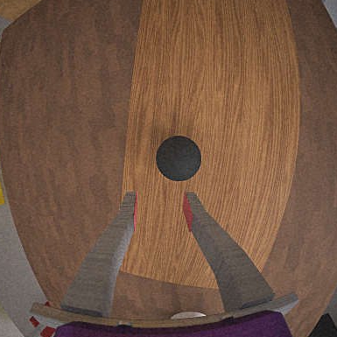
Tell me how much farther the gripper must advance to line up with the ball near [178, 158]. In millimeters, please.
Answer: 61
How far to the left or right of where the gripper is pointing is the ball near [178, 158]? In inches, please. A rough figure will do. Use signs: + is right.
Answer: 1
